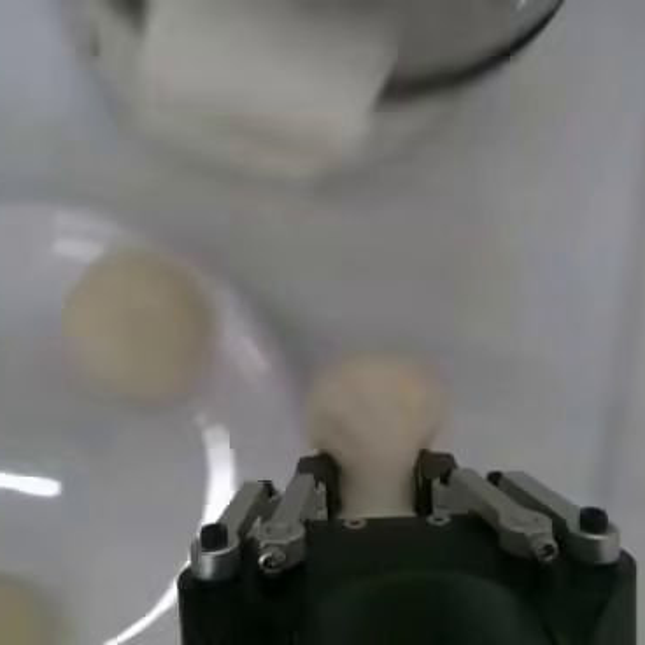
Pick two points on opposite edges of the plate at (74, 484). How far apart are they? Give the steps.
Physical size ≈ 23.0 cm
Edge pixels: (41, 207), (41, 586)
Size in the image = 586 - 207 = 379 px
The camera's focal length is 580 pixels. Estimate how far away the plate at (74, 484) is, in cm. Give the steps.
Distance = focal length * physical size / size in the image = 580 * 23.0 / 379 = 35.2 cm
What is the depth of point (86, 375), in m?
0.362
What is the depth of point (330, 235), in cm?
42.0
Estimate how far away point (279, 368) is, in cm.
40.2
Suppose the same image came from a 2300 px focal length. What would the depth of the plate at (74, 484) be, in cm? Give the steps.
Distance = focal length * physical size / size in the image = 2300 * 23.0 / 379 = 139.6 cm
